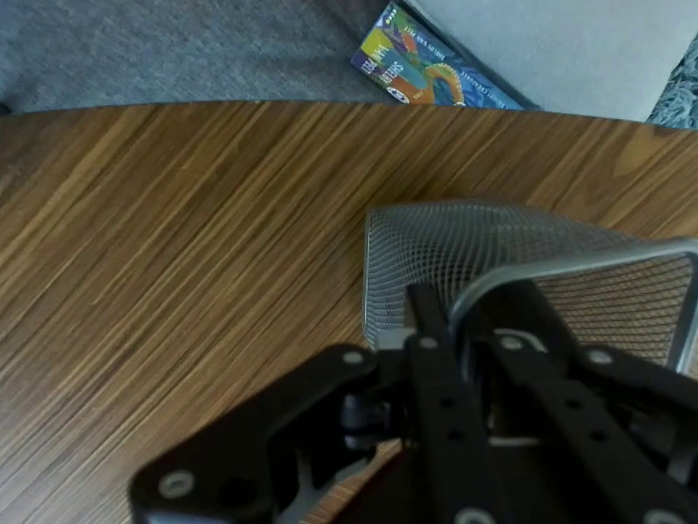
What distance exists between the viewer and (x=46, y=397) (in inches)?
9.39

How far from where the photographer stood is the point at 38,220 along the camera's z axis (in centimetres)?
21.3

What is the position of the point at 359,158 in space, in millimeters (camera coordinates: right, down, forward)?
(5, -48, 248)

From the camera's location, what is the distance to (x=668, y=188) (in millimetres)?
316

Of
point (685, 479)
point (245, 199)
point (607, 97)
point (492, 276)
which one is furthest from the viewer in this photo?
point (607, 97)

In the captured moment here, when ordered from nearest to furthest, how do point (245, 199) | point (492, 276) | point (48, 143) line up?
point (492, 276), point (48, 143), point (245, 199)

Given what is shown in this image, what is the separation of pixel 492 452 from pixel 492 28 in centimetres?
61.2

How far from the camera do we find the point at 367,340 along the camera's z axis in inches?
10.81

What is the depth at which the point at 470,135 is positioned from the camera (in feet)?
0.864

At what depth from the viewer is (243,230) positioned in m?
0.242

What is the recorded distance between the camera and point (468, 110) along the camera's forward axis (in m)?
0.259

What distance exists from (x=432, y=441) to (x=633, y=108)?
713 mm

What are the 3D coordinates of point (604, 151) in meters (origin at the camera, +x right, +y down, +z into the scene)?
(0.139, -0.060, 0.292)

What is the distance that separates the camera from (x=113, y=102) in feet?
2.094

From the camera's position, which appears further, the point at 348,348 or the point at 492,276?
the point at 492,276

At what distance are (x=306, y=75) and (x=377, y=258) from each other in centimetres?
54.9

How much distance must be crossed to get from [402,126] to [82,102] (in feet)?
1.719

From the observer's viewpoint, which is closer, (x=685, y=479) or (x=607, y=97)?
(x=685, y=479)

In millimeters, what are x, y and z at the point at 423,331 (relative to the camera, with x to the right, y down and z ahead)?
(19, 18, 136)

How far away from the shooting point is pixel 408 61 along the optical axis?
0.647m

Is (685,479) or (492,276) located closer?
(685,479)

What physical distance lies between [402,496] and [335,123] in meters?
0.185

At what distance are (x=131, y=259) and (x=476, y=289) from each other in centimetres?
15.2
